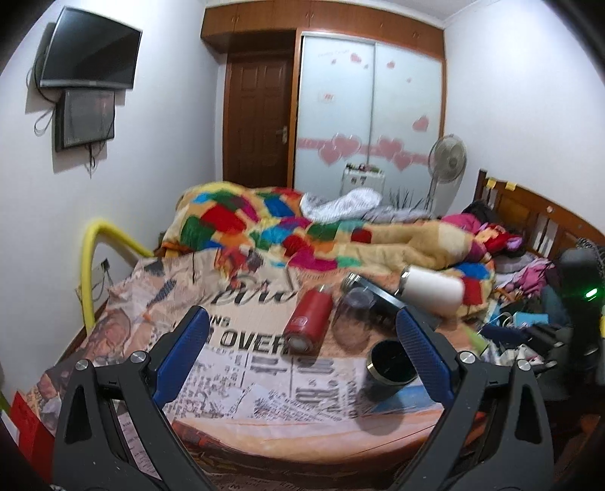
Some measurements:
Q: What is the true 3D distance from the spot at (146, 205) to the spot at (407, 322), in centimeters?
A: 190.2 centimeters.
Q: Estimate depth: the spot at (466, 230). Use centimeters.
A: 122.4 centimeters.
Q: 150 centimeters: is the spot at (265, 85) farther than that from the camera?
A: Yes.
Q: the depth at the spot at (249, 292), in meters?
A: 0.507 meters.
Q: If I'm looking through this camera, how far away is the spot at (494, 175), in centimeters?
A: 128.6 centimeters.
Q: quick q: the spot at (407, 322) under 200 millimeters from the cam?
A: Yes.
